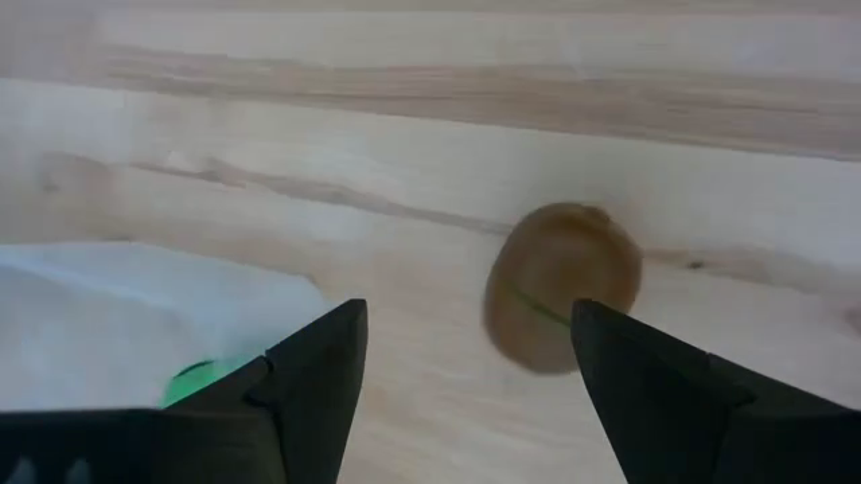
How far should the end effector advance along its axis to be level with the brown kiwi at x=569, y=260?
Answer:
4.2 cm
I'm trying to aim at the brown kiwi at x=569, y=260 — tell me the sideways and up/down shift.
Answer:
Right: 3.6 cm / up: 0.0 cm
